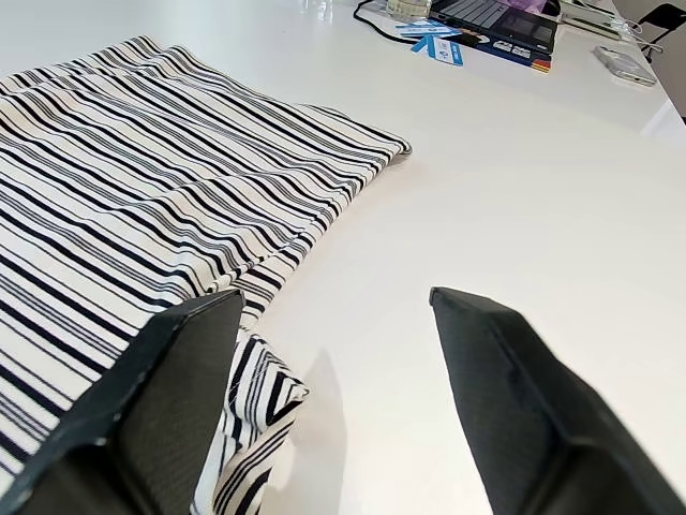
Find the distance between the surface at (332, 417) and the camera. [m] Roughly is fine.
0.15
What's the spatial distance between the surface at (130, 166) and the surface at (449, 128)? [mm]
301
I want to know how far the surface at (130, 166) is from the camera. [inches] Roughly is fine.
9
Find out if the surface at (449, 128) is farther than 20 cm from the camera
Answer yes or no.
yes
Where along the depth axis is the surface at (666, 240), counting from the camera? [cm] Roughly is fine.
29
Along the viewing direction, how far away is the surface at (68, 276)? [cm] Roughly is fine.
17
